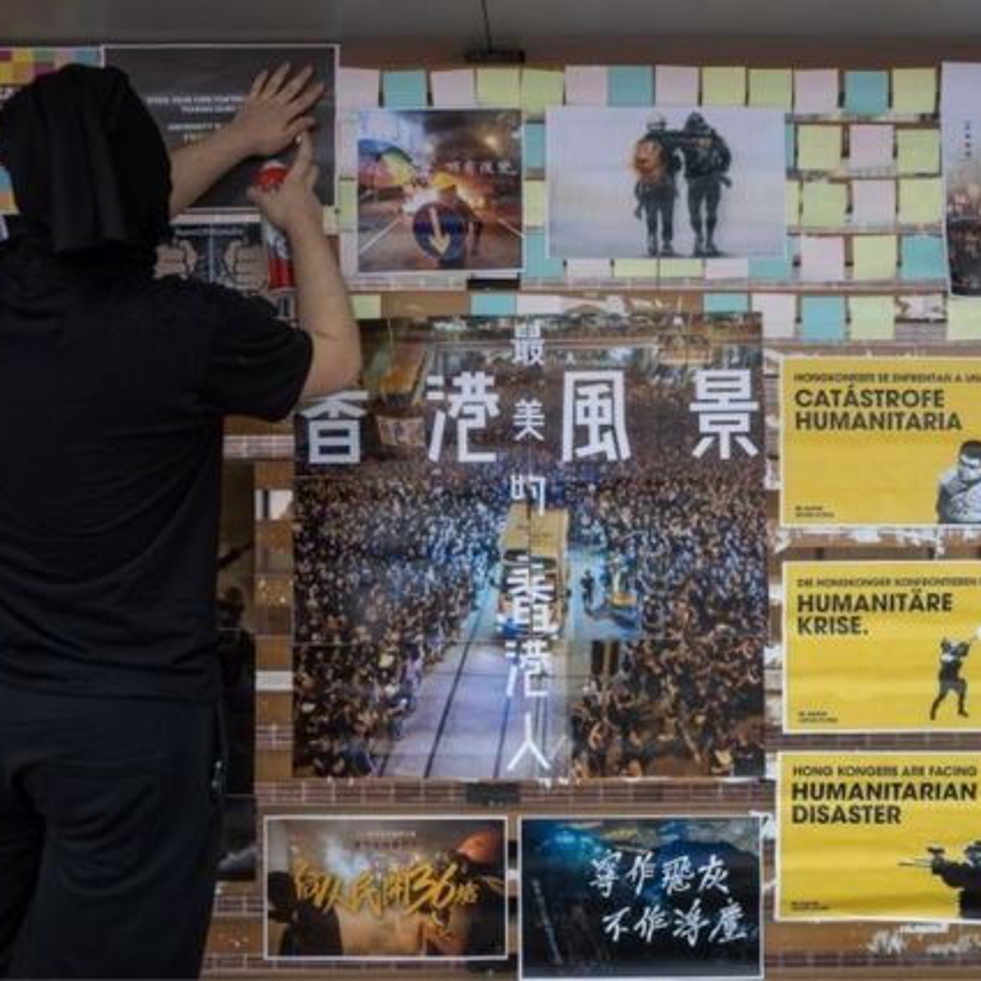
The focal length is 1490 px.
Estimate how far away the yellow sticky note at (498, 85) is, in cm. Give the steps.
Opposite edges: (475, 87), (520, 87)
Real span: about 10.6 cm
Span in pixels = 520 - 475 = 45 px
Distance = focal length * real span / span in pixels = 1490 * 10.6 / 45 = 351.0 cm
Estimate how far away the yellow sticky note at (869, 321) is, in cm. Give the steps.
Opposite edges: (848, 317), (895, 317)
Real span: about 11.0 cm
Span in pixels = 895 - 848 = 47 px
Distance = focal length * real span / span in pixels = 1490 * 11.0 / 47 = 348.7 cm
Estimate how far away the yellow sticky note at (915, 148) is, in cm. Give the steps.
Opposite edges: (917, 128), (917, 174)
Real span: about 10.7 cm
Span in pixels = 174 - 128 = 46 px
Distance = focal length * real span / span in pixels = 1490 * 10.7 / 46 = 346.6 cm
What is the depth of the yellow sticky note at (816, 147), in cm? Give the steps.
Opposite edges: (794, 145), (843, 145)
Real span: about 11.5 cm
Span in pixels = 843 - 794 = 49 px
Distance = focal length * real span / span in pixels = 1490 * 11.5 / 49 = 349.7 cm
